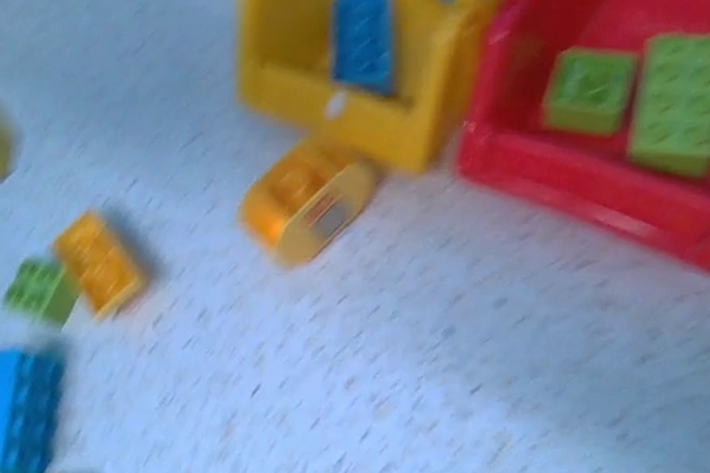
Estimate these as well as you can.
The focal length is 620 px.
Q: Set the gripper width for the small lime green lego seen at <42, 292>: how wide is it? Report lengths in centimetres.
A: The small lime green lego seen at <42, 292>: about 3.7 centimetres.
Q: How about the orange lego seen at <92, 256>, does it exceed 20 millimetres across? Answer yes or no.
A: Yes.
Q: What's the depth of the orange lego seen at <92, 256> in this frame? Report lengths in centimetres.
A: Around 34.6 centimetres.
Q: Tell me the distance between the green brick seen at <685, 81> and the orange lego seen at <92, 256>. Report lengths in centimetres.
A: Estimated: 30.6 centimetres.
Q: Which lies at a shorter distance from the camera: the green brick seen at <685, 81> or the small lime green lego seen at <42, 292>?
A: The green brick, it seems.
